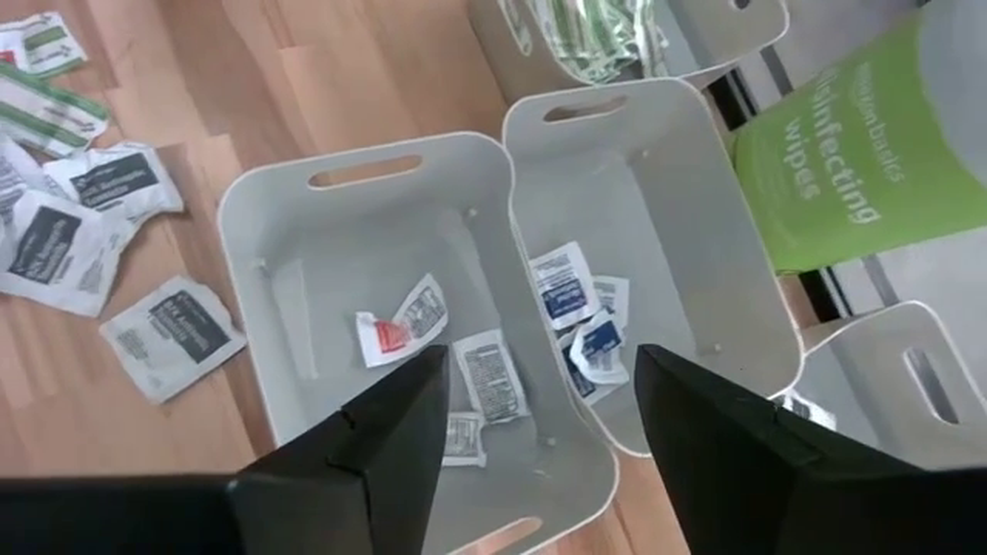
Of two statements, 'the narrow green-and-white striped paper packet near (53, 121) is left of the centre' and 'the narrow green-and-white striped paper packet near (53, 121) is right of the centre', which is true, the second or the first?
The first.
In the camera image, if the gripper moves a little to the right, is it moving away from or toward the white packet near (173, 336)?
Away from.
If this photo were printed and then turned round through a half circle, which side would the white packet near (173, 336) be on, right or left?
Right.
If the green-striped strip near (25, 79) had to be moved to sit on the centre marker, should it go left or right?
Right.
